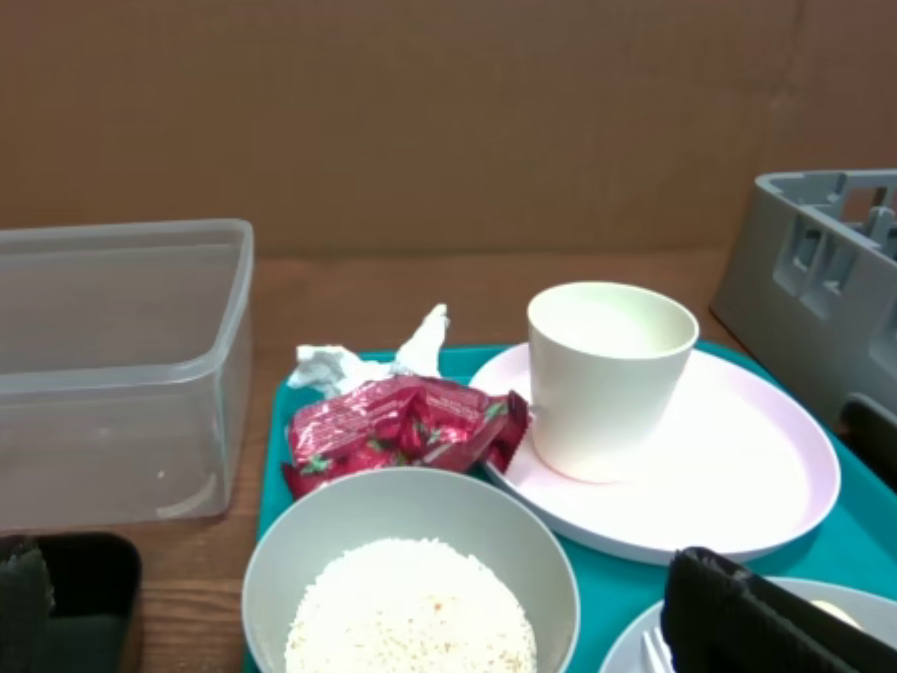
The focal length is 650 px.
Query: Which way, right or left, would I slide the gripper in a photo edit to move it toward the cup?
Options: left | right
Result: right
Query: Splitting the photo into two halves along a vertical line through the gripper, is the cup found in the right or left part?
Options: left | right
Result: right
